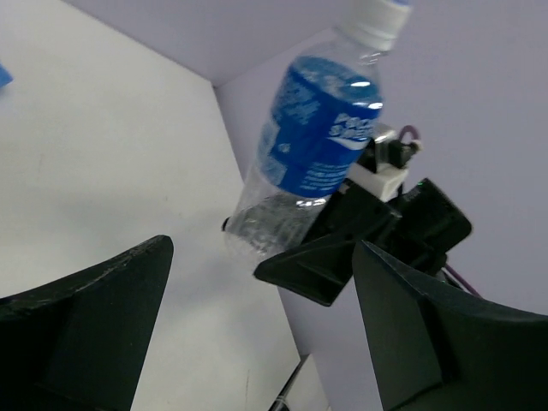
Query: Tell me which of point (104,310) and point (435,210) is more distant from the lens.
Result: Point (435,210)
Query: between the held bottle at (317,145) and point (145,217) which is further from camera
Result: Point (145,217)
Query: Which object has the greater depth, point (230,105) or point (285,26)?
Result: Point (230,105)
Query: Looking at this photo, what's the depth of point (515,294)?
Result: 26 in
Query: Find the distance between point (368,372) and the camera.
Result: 30 in
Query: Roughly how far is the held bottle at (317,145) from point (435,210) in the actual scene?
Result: 8 in
